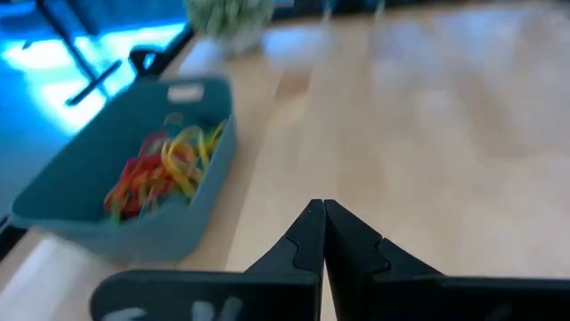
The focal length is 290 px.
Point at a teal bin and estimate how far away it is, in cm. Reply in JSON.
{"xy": [58, 205], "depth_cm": 26.1}
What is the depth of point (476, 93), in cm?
35.4
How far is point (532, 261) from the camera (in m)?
0.207
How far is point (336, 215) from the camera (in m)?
0.090
